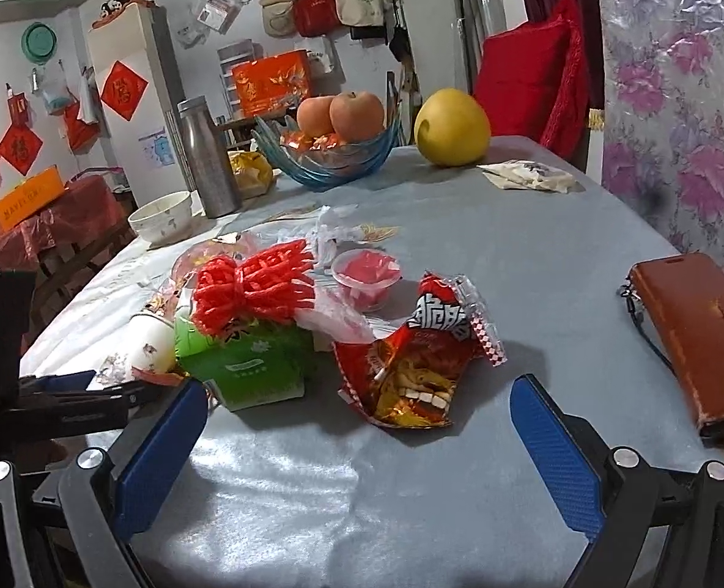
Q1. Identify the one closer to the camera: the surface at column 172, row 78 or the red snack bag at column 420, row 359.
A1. red snack bag at column 420, row 359

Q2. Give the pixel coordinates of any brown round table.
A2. No brown round table in this image.

